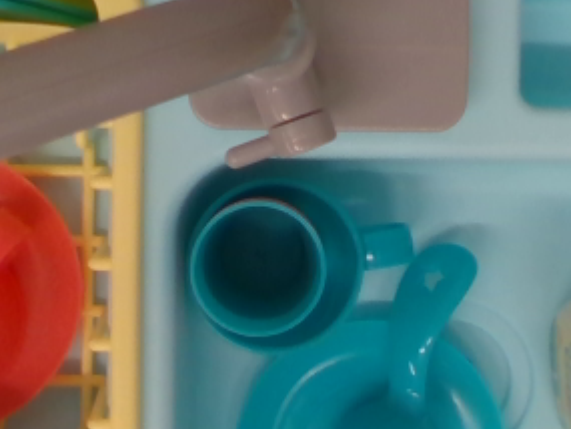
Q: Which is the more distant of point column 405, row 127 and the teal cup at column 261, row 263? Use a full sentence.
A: Ranking point column 405, row 127 and the teal cup at column 261, row 263 by depth, the farther comes out as the teal cup at column 261, row 263.
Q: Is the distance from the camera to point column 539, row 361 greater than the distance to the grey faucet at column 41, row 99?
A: Yes
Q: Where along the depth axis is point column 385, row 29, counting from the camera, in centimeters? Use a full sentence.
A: The distance from the camera to point column 385, row 29 is 35.6 centimeters.
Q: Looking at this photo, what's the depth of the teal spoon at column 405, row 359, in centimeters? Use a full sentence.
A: In this image, the depth of the teal spoon at column 405, row 359 is roughly 42.1 centimeters.
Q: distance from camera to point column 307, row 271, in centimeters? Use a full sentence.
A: Point column 307, row 271 sits 39.5 centimeters from the camera.
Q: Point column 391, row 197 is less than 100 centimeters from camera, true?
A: Yes
